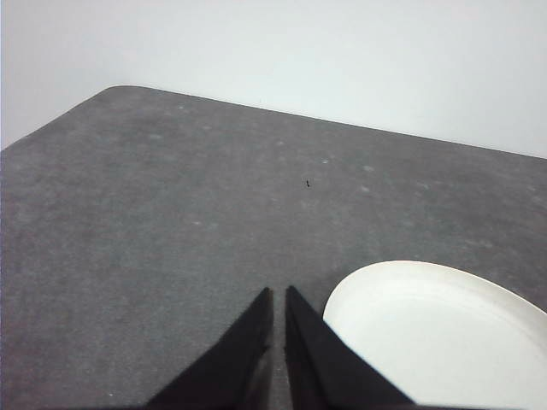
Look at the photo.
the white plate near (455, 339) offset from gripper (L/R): right: 13.3 centimetres
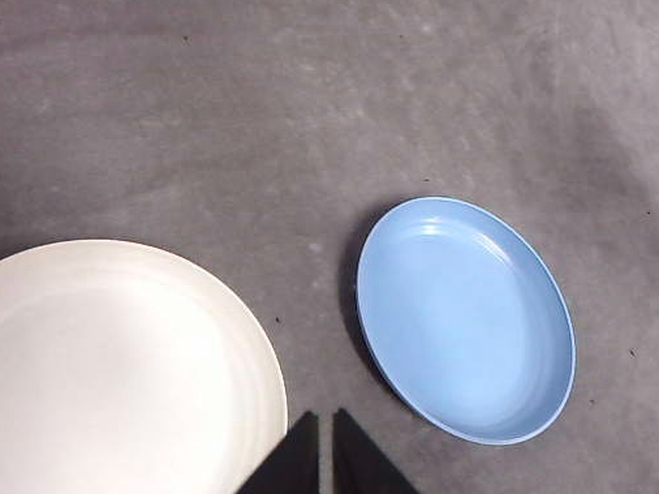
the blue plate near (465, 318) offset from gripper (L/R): right: 11.0 centimetres
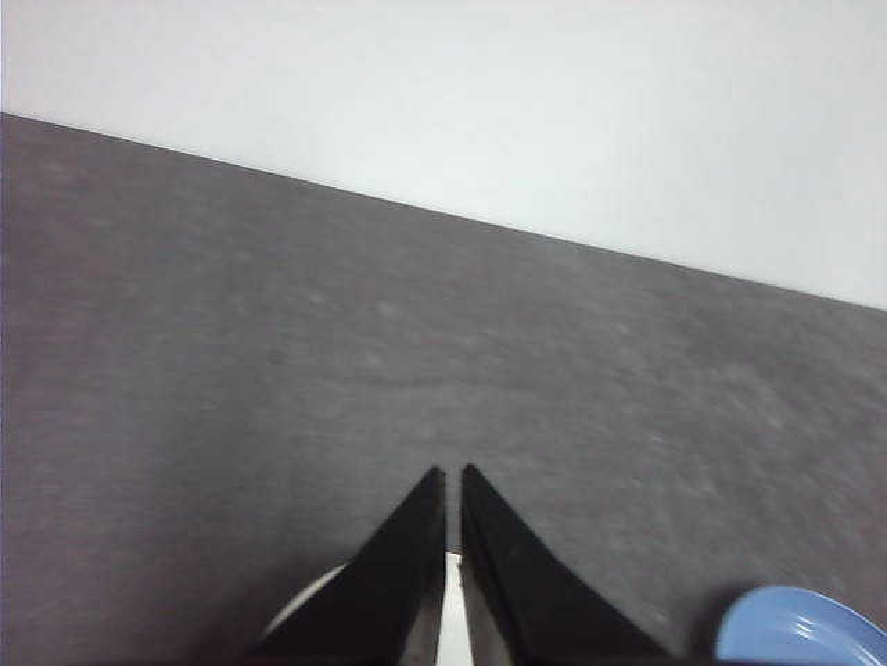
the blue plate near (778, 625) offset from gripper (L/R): right: 22.7 centimetres
